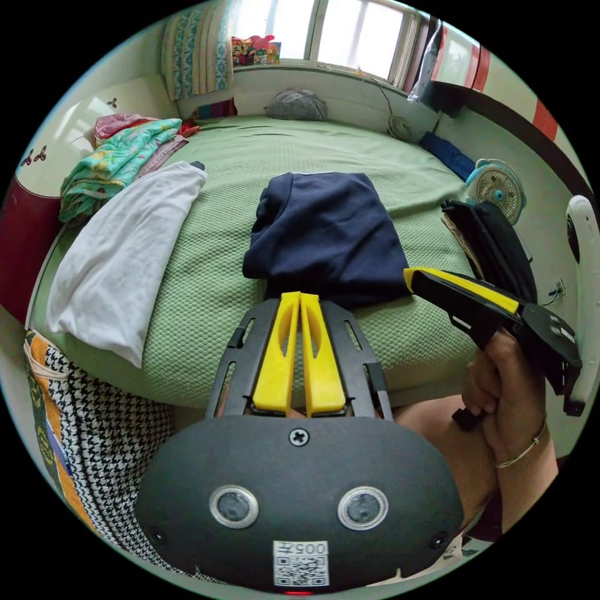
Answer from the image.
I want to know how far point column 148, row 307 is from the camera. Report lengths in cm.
19.6 cm
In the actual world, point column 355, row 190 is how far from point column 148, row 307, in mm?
405 mm
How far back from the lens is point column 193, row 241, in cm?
26.3 cm
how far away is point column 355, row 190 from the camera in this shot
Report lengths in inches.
11.4 in
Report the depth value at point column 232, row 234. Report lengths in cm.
27.5 cm
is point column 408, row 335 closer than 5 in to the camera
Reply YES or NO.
NO
